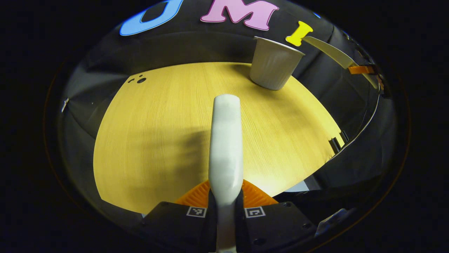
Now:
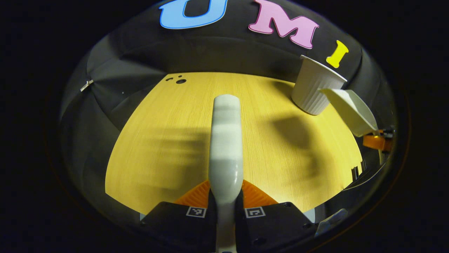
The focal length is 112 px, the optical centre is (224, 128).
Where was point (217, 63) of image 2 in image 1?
[174, 57]
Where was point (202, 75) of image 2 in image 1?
[161, 71]
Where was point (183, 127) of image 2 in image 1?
[146, 123]
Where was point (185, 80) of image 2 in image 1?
[145, 78]
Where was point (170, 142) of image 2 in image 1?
[137, 139]
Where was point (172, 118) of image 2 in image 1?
[136, 117]
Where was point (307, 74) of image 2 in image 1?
[263, 54]
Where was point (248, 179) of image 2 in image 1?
hidden
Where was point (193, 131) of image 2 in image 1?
[155, 125]
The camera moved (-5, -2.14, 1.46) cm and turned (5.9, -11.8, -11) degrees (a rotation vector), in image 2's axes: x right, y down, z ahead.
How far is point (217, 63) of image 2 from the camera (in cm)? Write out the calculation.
In image 1: (174, 57)
Lens distortion: too large to triangulate
Depth by eye ≈ 51.7 cm
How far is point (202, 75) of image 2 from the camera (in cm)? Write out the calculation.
In image 1: (161, 71)
Lens distortion: too large to triangulate
Depth by eye ≈ 55.2 cm
